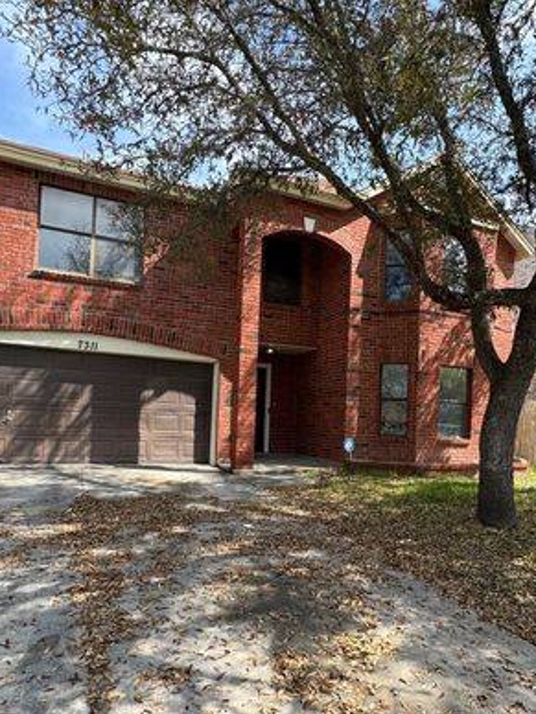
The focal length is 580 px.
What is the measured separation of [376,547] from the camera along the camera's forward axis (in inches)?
246

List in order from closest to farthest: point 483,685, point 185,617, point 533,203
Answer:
point 483,685 < point 185,617 < point 533,203

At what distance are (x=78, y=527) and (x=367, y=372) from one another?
28.5 feet

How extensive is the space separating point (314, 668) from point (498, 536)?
4.21 metres

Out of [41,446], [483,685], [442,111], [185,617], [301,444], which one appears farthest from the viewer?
[301,444]

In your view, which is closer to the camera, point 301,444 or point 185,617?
point 185,617

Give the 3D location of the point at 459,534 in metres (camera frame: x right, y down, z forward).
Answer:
(2.35, 2.18, 6.76)

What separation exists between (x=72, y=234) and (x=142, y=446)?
178 inches

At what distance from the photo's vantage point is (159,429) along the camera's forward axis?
12638mm

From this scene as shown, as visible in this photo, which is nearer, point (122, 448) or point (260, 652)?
point (260, 652)

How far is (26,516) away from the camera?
7.25 m

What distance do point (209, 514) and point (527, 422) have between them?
418 inches

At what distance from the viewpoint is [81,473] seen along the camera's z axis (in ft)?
35.7

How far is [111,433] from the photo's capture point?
1219cm

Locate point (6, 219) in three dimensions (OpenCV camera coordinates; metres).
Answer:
(-4.85, -2.49, 11.34)

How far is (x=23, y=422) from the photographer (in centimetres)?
1143

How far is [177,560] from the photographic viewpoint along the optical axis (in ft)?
18.1

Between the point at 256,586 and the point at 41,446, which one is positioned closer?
the point at 256,586

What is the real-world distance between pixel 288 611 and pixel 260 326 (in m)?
11.0

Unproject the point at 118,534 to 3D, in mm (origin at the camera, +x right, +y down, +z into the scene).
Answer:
(-1682, 2034, 6463)

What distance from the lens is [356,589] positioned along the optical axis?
15.8ft

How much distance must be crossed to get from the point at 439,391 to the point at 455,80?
8.54 metres

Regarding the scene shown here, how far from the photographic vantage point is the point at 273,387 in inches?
636
